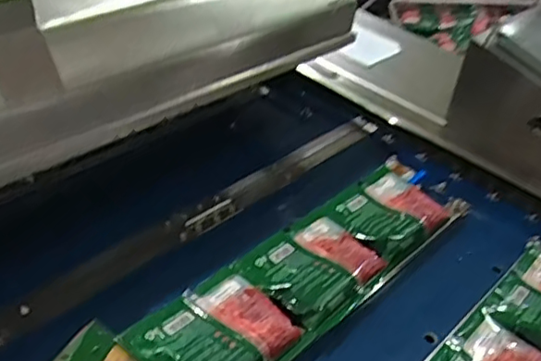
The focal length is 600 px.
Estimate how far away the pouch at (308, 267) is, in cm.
68.3
